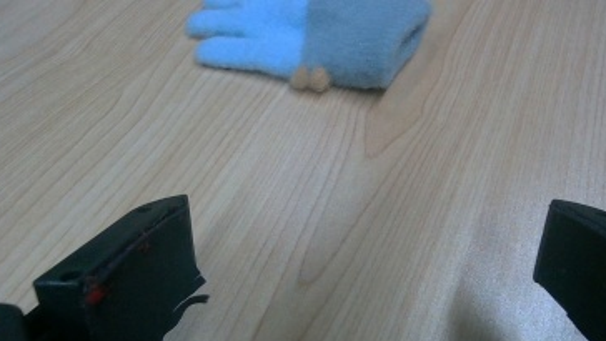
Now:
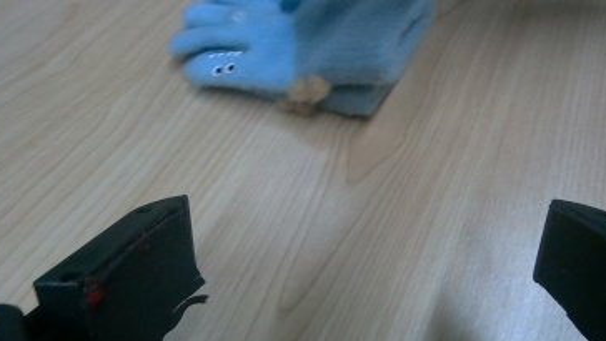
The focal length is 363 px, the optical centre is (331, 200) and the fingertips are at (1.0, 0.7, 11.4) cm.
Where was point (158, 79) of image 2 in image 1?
[171, 61]
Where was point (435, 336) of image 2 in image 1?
[454, 329]
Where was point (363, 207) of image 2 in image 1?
[383, 179]
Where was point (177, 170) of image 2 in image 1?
[192, 149]
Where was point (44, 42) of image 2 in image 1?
[56, 31]
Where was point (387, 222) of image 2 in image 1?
[407, 194]
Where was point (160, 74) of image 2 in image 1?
[173, 56]
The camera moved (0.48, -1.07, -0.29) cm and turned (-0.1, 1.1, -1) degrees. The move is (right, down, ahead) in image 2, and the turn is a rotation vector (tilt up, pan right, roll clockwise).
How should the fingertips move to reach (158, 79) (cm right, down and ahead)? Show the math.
Same point in image 1: (171, 61)
Lens distortion: small
Without the rotation = (171, 61) rotated by (0.1, -1.1, 1) degrees = (165, 56)
Shift in y = 56 - 79 = -23 px
Pixels from centre = 56 - 200 = -144 px
Depth = (focal length * move down - pixels from centre * move ahead) / shift = (363 * (-1.07) - (-144) * (-0.29)) / (-23) = (-388.41 - 41.76) / (-23) = -430.17 / (-23) = 18.7 cm
Right of the camera = (x - centre x) * depth / focal length = (158 - 331) * 18.7 / 363 = -8.9 cm
Down from the camera = (y - centre y) * depth / focal length = (79 - 200) * 18.7 / 363 = -6.2 cm
Offset = (right, down, depth) - fingertips = (-8.9, -6.2, 18.7) - (1.0, 0.7, 11.4) = (-9.9, -6.9, 7.3) cm
Between the fingers? no
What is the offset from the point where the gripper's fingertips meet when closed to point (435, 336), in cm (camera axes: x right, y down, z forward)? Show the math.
Same point in image 1: (454, 329)
Lens distortion: small
Without the rotation = (454, 329) rotated by (0.1, -1.1, 1) degrees = (444, 330)
Shift in x = 444 - 435 = 9 px, too small to triangulate
Depth by eye ~ 11.9 cm
Right of the camera = (x - centre x) * depth / focal length = (435 - 331) * 11.9 / 363 = 3.4 cm
Down from the camera = (y - centre y) * depth / focal length = (336 - 200) * 11.9 / 363 = 4.5 cm
Offset = (right, down, depth) - fingertips = (3.4, 4.5, 11.9) - (1.0, 0.7, 11.4) = (2.4, 3.8, 0.5) cm
Between the fingers? no
